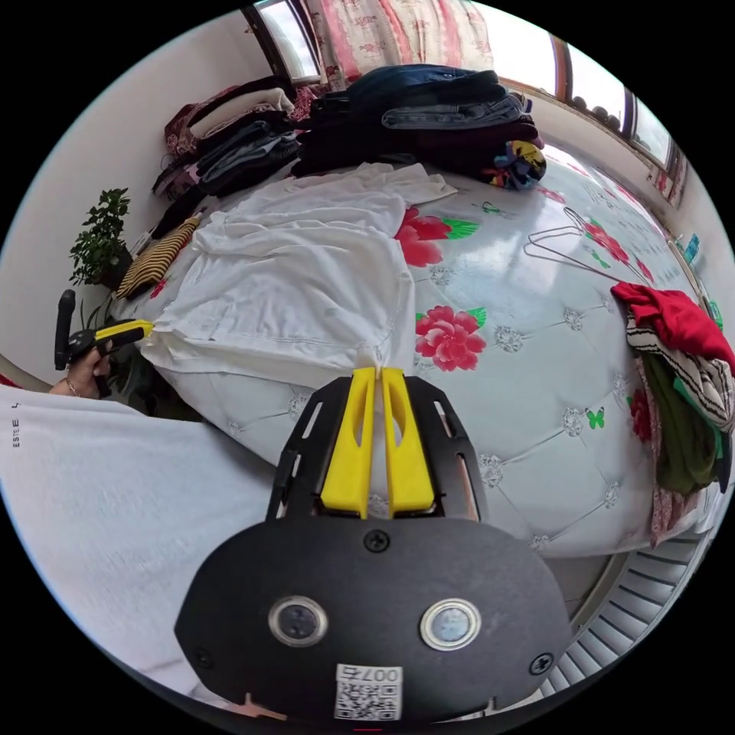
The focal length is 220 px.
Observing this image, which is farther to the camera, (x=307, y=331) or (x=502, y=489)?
(x=307, y=331)

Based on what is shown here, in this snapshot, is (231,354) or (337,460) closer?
(337,460)

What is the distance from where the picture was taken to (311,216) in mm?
269

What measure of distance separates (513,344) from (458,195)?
0.288 meters

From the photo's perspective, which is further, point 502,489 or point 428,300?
point 428,300

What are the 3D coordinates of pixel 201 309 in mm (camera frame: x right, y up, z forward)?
(-251, 100, 260)

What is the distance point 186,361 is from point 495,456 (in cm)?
37.1

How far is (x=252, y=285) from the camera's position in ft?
0.830

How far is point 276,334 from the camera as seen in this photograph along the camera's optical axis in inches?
8.47

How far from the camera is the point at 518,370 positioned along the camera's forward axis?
16.7 centimetres

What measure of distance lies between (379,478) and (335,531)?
0.121 meters

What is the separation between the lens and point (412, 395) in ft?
0.315

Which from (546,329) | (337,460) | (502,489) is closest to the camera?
(337,460)

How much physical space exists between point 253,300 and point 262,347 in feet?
0.279

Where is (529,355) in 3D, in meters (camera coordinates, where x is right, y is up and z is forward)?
(0.152, 0.019, 0.170)

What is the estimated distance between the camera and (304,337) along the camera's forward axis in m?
0.205

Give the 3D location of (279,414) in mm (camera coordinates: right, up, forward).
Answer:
(-84, -36, 191)

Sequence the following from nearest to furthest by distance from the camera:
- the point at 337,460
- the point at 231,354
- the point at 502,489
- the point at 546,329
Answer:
the point at 337,460 < the point at 502,489 < the point at 546,329 < the point at 231,354

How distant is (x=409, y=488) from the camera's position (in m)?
0.061

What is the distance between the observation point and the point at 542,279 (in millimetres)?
193

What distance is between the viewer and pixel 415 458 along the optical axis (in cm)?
7.0

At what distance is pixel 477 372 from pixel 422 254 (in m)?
0.153

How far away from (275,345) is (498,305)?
0.233m
